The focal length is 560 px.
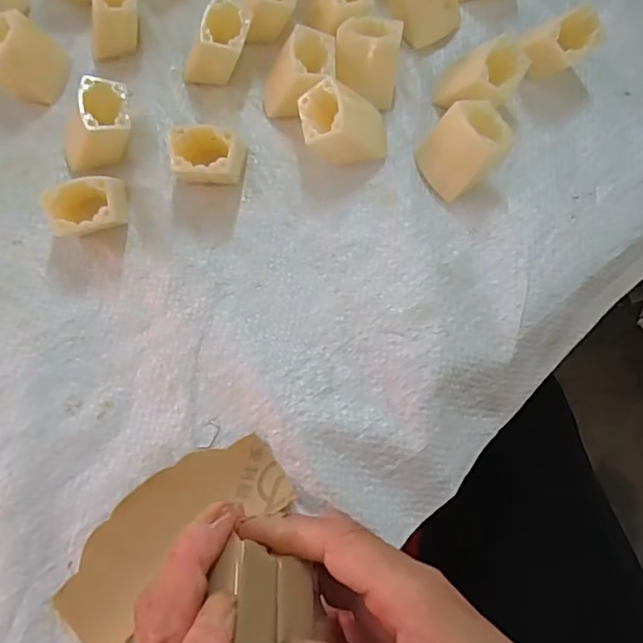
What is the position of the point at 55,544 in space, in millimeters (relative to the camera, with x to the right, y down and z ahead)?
(-122, 102, 254)

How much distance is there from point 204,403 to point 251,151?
0.150 meters

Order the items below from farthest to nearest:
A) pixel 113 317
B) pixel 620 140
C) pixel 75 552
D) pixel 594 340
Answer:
pixel 594 340 → pixel 620 140 → pixel 113 317 → pixel 75 552

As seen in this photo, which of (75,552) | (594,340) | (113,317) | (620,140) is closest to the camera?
(75,552)

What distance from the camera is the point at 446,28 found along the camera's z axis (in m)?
0.349

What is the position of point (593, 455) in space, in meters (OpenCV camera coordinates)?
(0.467, 0.230, 0.954)

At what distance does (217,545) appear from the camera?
0.625ft

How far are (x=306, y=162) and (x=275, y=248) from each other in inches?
2.24

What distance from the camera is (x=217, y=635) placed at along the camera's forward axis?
166 millimetres

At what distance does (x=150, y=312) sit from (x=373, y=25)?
0.205 meters

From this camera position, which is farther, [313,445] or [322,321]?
[322,321]

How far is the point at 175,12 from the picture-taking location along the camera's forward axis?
0.362 m

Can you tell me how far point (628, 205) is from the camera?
31.0cm

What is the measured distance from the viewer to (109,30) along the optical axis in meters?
0.331

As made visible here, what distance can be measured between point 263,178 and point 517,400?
0.189 meters

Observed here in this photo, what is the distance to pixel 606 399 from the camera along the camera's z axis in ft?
3.200

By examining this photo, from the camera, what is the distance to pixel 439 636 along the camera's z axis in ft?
0.557

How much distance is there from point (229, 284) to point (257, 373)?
0.053 meters

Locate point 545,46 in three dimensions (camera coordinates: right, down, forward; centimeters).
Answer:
(12.5, -15.4, 31.1)

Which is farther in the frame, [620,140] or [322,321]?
[620,140]

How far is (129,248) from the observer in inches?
12.07

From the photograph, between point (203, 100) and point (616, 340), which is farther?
point (616, 340)

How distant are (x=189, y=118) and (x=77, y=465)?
0.681 ft
